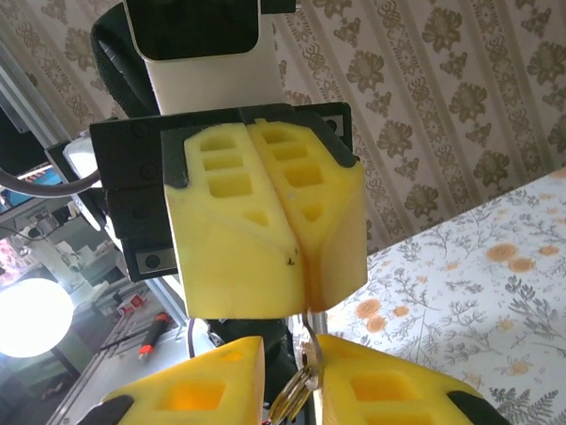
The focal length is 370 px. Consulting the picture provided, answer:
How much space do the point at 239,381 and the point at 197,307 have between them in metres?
0.025

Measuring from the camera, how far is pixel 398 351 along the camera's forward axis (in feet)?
1.478

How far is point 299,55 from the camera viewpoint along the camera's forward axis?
639 mm

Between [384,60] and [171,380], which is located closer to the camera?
[171,380]

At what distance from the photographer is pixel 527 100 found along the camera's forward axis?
650mm

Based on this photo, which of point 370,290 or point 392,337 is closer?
point 392,337

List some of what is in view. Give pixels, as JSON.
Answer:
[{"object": "fork", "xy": [298, 383]}]

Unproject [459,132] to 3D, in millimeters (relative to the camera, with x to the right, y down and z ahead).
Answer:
(326, -148, 674)

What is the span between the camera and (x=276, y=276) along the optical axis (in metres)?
0.073

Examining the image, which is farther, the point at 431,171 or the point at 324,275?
the point at 431,171

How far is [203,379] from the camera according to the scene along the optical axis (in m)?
0.071

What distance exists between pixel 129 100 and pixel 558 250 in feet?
1.699

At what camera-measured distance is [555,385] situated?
0.327 m

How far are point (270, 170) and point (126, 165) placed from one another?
0.063 meters

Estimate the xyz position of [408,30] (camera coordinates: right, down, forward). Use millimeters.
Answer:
(214, -309, 619)

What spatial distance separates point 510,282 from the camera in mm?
455

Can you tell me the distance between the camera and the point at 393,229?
0.744 metres

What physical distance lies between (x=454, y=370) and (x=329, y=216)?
0.392 metres
